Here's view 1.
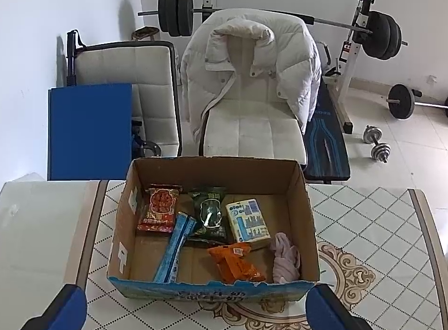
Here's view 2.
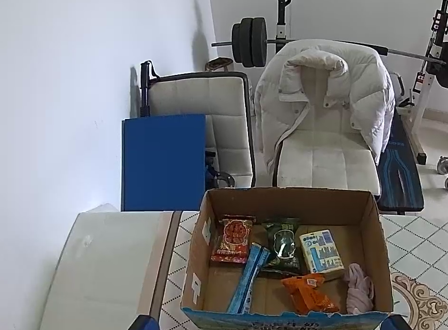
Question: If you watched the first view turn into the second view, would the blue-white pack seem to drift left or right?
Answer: right

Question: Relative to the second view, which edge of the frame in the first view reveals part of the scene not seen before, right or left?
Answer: right

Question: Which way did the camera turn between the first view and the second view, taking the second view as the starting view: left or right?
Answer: right

